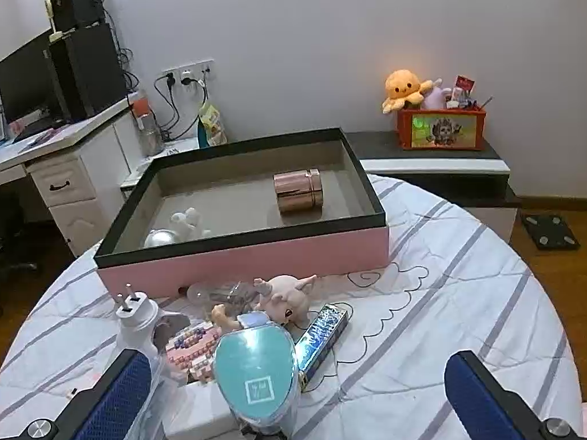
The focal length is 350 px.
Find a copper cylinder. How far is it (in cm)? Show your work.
Position in the image: (298, 189)
Edges: (276, 195), (322, 188)
Apparent span = √((322 − 276)² + (195 − 188)²) = 47 px
Real span ≈ 5.0 cm
Distance = focal length × real span / apparent span = 350 × 5.0 / 47 = 37.2 cm
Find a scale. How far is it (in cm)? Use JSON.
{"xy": [550, 231], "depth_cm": 131.7}
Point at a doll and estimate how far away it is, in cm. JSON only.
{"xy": [288, 297], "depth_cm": 26.5}
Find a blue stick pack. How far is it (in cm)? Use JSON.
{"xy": [322, 334], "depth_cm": 25.8}
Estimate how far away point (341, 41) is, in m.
1.176
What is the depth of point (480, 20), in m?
1.018
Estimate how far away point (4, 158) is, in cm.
106.2
